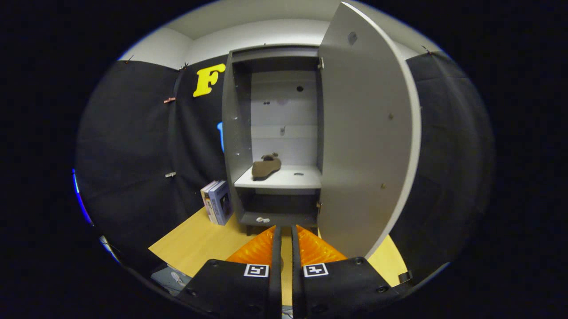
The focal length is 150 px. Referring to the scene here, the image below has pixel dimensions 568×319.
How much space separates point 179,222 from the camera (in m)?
0.84

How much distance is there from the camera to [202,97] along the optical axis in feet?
2.58

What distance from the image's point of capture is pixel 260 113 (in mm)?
690

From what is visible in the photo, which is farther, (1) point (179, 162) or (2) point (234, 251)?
(1) point (179, 162)

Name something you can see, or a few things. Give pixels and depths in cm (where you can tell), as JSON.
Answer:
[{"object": "shoe cabinet", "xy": [275, 137], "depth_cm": 74.3}, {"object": "wooden table", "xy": [195, 244], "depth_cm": 49.9}, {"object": "square marker", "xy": [256, 270]}]

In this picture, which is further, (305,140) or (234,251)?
(305,140)

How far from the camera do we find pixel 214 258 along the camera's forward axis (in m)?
0.44

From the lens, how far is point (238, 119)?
0.54 m

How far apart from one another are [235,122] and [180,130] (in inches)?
25.62

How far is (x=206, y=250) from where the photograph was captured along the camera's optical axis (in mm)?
473

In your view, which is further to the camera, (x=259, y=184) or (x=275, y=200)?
(x=275, y=200)

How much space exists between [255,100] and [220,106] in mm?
324

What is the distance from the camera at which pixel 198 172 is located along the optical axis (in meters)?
0.89

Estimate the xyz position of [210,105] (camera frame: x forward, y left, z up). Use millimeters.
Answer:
(804, 524, 462)

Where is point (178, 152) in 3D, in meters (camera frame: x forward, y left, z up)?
(0.838, 0.798, 0.106)

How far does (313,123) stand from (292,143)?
0.529 feet

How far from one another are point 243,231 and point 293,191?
38.2 centimetres

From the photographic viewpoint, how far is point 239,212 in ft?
1.88
